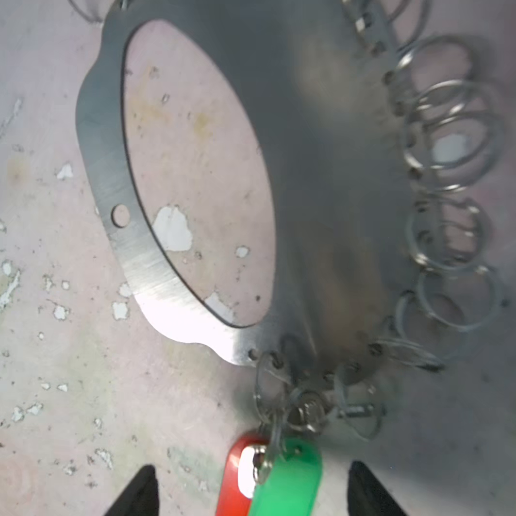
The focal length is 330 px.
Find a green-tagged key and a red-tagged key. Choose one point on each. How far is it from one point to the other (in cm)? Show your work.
Green-tagged key: pixel (284, 499), depth: about 11.4 cm
Red-tagged key: pixel (238, 482), depth: about 12.4 cm
Offset in the image plane: about 1.6 cm
Depth offset = 12.4 - 11.4 = 1.0 cm
Total distance = sqrt(offset in the image plane^2 + depth offset^2) = sqrt(1.6^2 + 1.0^2) = 1.9 cm
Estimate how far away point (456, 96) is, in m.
0.103
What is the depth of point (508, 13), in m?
0.098
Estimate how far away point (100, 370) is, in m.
0.143
